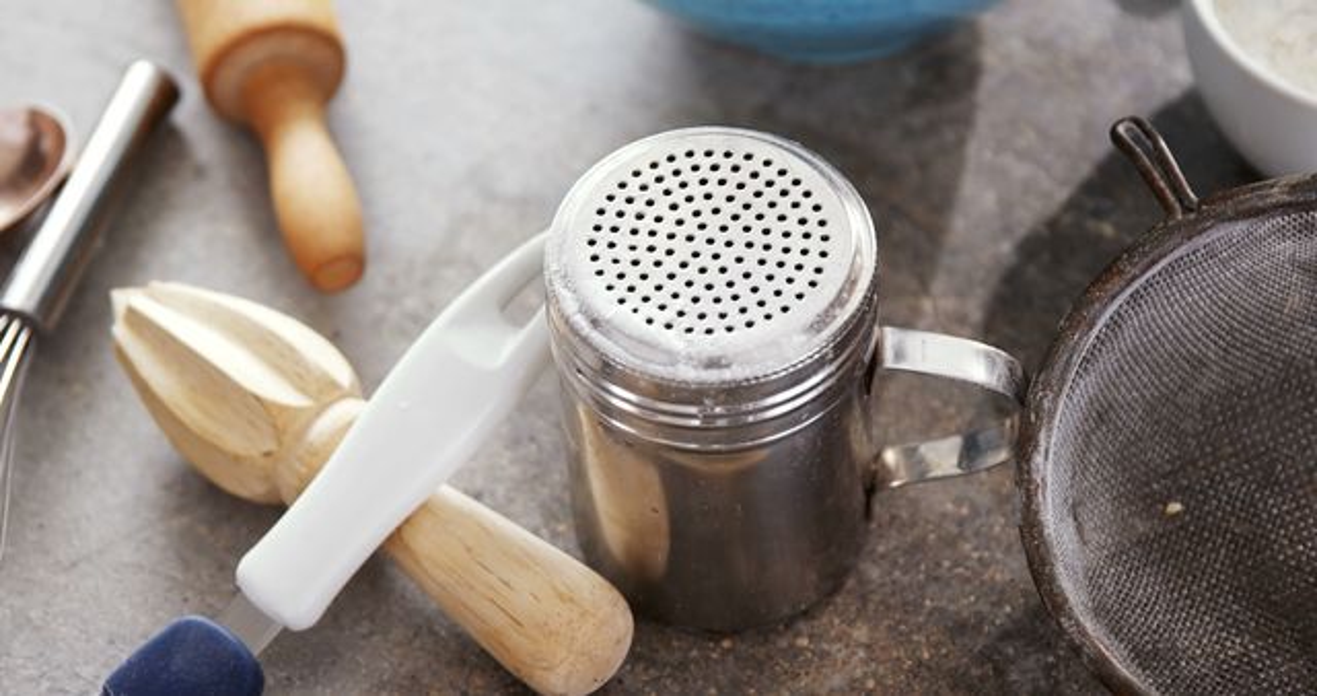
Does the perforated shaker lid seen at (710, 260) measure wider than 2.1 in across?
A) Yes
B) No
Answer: A
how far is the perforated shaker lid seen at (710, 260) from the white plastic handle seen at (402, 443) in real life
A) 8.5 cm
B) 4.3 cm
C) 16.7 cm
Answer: A
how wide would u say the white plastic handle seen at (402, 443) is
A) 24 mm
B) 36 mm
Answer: A
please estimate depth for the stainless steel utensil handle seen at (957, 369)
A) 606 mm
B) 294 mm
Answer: A
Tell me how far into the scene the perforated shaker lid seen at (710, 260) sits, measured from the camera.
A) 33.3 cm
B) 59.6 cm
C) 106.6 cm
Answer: B
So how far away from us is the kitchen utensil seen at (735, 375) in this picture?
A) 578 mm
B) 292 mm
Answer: A
